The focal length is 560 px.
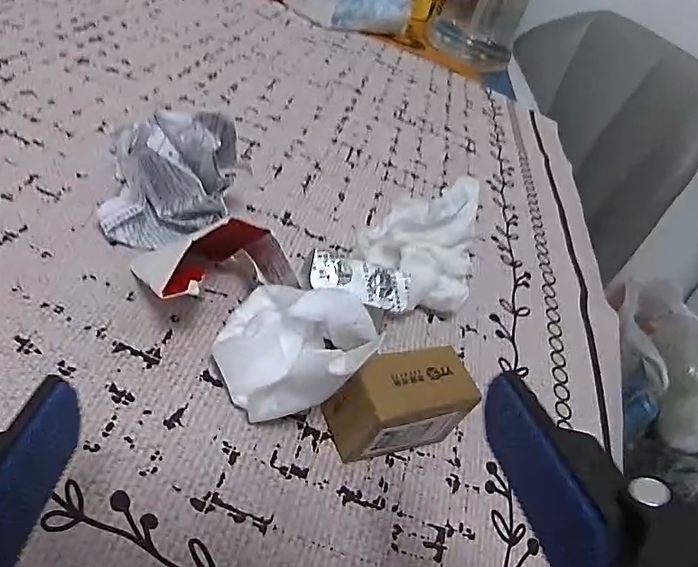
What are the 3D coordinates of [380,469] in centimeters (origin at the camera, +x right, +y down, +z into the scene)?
(1.3, 6.7, 19.4)

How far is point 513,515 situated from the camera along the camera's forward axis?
7.77 inches

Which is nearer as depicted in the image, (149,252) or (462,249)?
(149,252)

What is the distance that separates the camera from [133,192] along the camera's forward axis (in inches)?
8.76

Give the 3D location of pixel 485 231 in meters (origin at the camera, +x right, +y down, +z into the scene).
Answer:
(0.088, -0.032, 0.348)

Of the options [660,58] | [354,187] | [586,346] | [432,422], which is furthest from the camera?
[660,58]

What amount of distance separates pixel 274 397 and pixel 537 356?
15.7cm

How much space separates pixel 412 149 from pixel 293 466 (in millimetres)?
280

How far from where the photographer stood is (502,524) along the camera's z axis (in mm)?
193

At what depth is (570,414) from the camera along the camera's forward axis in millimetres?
251

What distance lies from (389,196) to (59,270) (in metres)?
0.20

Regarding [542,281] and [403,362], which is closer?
[403,362]

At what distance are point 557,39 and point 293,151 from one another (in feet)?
2.73

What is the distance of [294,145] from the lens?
0.34 metres

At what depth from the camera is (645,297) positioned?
1.14 meters

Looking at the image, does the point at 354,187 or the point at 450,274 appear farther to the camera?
the point at 354,187

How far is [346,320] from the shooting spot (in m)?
0.18

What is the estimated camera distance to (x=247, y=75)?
39.9 cm

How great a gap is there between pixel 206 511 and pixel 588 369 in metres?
0.22

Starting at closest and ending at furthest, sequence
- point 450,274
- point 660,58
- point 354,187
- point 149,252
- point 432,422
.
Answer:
point 432,422 → point 149,252 → point 450,274 → point 354,187 → point 660,58

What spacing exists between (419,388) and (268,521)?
6.6cm

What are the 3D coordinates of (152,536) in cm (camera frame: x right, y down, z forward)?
(-5.5, 7.6, 14.4)

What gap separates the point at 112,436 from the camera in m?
0.16
